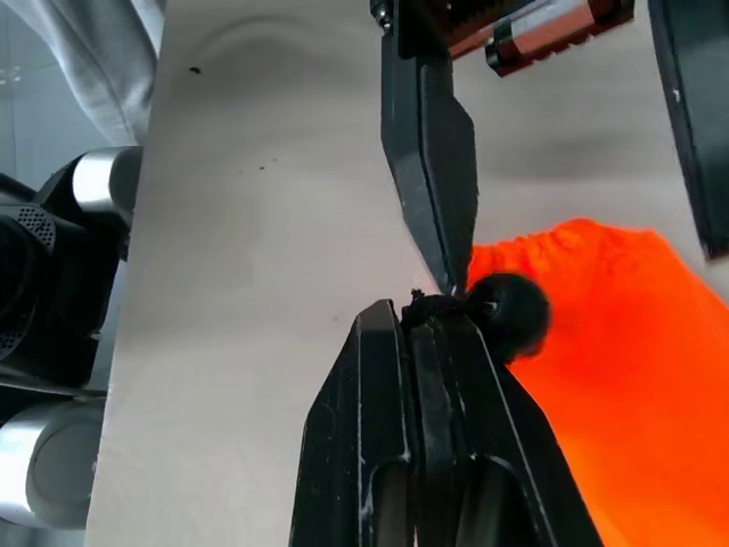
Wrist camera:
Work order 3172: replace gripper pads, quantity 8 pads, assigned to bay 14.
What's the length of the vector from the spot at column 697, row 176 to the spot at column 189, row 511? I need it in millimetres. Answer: 213 mm
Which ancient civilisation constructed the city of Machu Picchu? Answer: The Inca civilisation
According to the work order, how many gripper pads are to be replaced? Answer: The work order specifies 8 pads.
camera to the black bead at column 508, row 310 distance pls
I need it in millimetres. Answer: 89 mm
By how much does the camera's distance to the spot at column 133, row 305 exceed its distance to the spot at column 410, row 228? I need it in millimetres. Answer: 122 mm
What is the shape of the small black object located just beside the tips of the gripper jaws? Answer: It is round, like a ball.
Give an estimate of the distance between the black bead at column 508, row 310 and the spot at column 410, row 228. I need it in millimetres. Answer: 31 mm
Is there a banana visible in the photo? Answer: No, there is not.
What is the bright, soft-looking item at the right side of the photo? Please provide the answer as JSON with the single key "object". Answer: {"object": "orange fabric item"}
